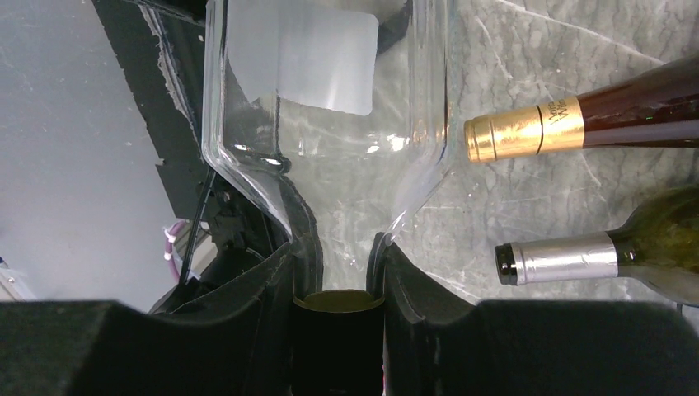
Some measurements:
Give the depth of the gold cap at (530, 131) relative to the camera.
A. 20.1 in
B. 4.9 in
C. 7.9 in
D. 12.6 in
C.
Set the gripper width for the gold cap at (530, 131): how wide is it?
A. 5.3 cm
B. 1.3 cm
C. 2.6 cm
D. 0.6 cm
C.
